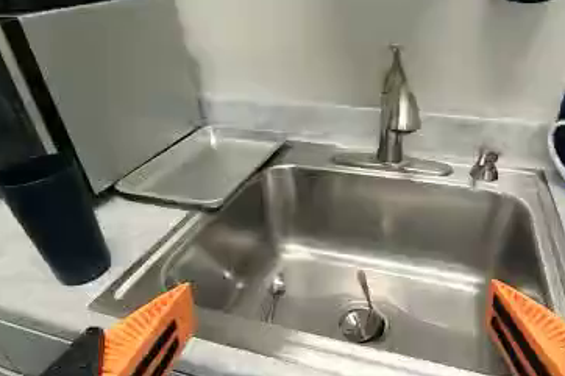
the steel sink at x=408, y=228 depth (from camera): 79.8 cm.
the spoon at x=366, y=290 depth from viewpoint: 78.4 cm.
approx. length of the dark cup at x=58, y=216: 18.1 cm.
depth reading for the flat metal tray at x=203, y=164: 81.9 cm.
